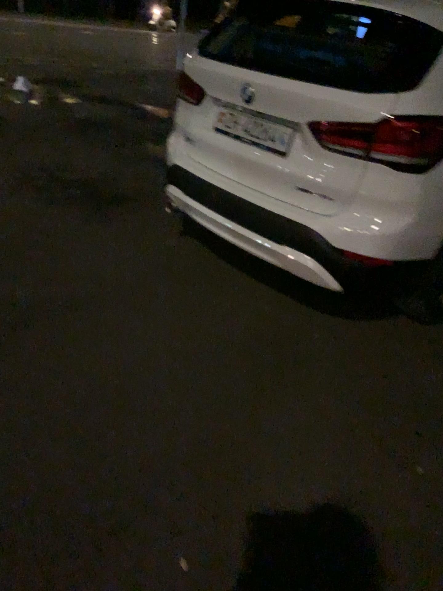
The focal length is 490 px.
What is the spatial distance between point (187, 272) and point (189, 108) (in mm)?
929

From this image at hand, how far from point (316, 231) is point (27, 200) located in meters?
2.21

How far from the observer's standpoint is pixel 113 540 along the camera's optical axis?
1385 mm

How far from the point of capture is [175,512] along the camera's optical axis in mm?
1484

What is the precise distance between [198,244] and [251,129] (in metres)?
0.99

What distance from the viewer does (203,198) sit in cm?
271

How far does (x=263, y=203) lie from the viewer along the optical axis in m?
2.37

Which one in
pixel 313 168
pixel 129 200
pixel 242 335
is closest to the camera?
pixel 313 168

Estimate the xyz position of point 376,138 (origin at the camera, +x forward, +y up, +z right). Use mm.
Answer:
(1964, 598, 618)

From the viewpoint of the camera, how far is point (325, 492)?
5.32 feet

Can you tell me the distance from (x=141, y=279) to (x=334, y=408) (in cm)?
126

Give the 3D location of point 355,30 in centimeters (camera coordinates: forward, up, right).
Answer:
(229, 120, 62)

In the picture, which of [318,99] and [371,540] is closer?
[371,540]

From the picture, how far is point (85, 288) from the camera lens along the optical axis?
2.53 m

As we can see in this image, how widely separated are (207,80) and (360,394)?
5.68 ft

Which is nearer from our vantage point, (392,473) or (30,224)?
(392,473)

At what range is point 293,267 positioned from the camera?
2311 millimetres

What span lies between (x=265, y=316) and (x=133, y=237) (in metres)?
1.10

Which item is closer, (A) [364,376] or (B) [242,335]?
(A) [364,376]

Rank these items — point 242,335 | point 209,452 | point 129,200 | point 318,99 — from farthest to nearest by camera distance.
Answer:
point 129,200 → point 242,335 → point 318,99 → point 209,452

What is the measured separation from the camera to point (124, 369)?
2.03m

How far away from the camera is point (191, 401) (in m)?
1.91

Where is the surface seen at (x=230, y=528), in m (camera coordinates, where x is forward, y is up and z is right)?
(1.46, -0.71, 0.03)
